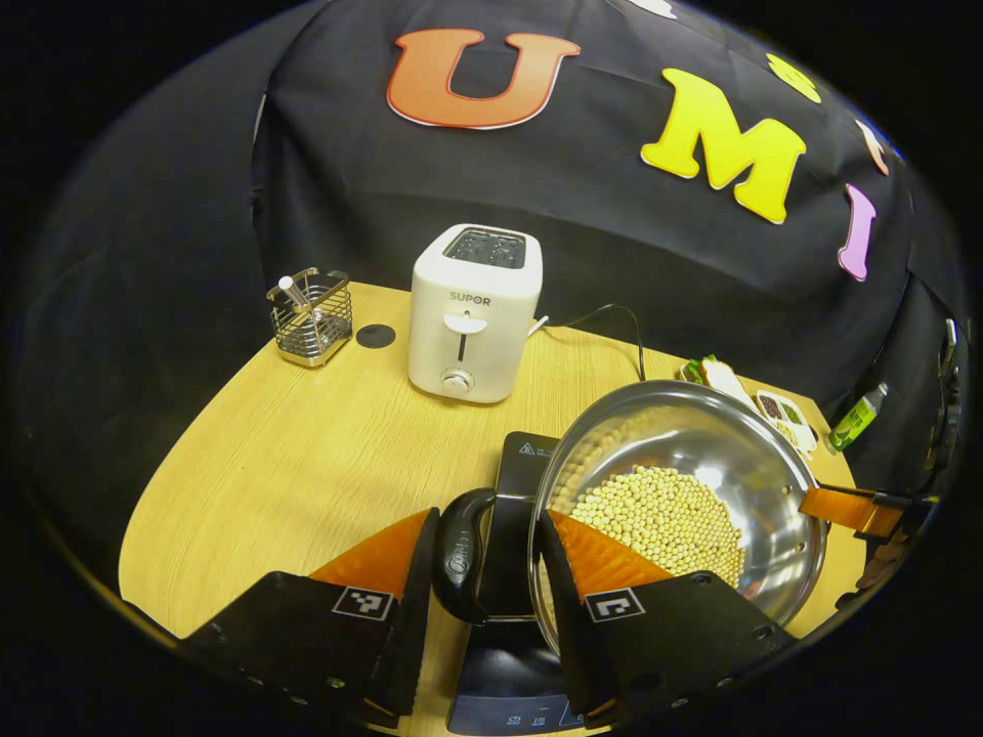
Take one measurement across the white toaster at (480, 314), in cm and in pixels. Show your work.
True span ≈ 11.2 cm
Opposite edges: (412, 303), (534, 323)
Span in the image = √((534 - 412)² + (323 - 303)²) = 124 px
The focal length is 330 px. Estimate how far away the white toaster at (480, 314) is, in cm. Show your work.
Distance = focal length · true span / span in the image = 330 · 11.2 / 124 = 29.8 cm
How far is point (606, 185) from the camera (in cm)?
44.1
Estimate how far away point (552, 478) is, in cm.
16.0
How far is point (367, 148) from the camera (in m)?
0.39
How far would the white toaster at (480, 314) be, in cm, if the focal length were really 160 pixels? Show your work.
Distance = focal length · true span / span in the image = 160 · 11.2 / 124 = 14.5 cm
